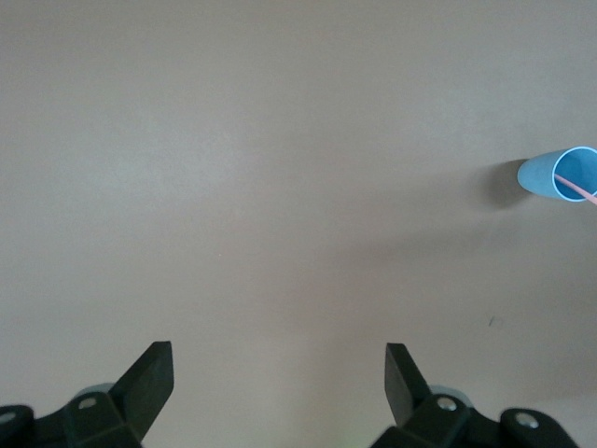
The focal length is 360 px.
Prompt: 40 in — is the point at (135, 132) closer than that to the camera? True or false?
Response: True

Prompt: Under 18 in from the camera, the point at (390, 418)? True or false?
Response: False

Prompt: Need depth of the point at (370, 188) from the camera. Answer in a sentence.
Response: The point at (370, 188) appears at a camera distance of 23.8 in.

Prompt: The point at (130, 324) and the point at (125, 386): which is further from the camera? Answer in a sentence.
Response: Checking the point at (130, 324) against the point at (125, 386), the farther from the camera turns out to be the point at (130, 324).

Prompt: What's the z-distance of the point at (272, 256) from the camera? Answer in a sentence.
Response: The camera depth at the point at (272, 256) is 24.3 in.

Prompt: Check whether the distance from the camera to the point at (218, 92) exceeds 30 in. True or false?
Response: False

Prompt: Let me check the distance from the point at (125, 386) to the point at (272, 256). Answer in a sentence.
Response: Going straight from the point at (125, 386) to the point at (272, 256) covers 19.7 in.

